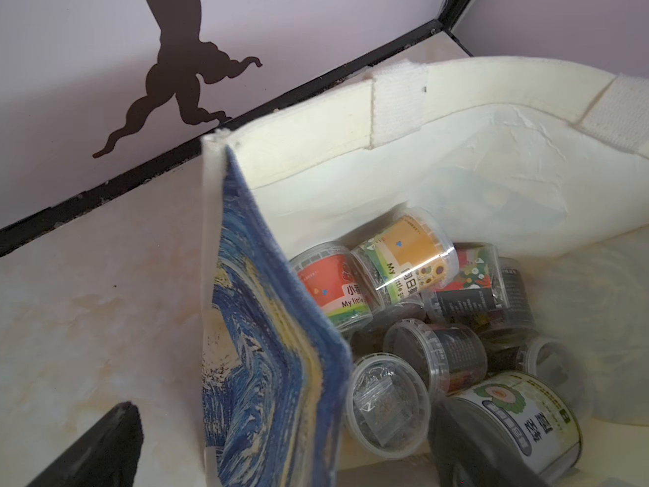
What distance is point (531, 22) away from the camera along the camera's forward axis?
686mm

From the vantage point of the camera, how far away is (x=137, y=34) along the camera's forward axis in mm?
308

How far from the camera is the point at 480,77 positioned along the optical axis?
0.20 m

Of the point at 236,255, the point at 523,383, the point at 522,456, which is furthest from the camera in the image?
the point at 523,383

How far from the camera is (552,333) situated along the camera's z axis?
1.124 ft

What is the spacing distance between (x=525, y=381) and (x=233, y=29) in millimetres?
457

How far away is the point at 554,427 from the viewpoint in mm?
275

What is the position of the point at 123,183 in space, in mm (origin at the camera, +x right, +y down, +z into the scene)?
(-263, -74, 399)

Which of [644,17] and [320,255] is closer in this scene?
[320,255]

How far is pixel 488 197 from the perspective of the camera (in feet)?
0.97

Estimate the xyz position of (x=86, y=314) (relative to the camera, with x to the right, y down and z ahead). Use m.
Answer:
(-0.254, 0.071, 0.325)

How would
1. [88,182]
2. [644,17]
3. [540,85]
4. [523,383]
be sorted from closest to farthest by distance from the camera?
[540,85]
[523,383]
[88,182]
[644,17]

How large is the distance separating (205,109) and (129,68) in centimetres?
12.4

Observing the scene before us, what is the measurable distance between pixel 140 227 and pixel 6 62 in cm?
18.8

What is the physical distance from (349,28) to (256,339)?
568 mm

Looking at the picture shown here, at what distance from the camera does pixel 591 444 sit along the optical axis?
0.30 metres

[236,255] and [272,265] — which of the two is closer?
[272,265]

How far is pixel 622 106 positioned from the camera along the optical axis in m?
0.22

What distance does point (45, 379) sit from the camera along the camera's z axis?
0.29 metres

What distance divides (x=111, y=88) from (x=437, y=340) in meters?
0.40

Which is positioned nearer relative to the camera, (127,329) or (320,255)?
(320,255)

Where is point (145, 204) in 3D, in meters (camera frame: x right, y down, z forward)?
(-0.224, -0.045, 0.386)

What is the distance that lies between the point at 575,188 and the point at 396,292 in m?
0.15
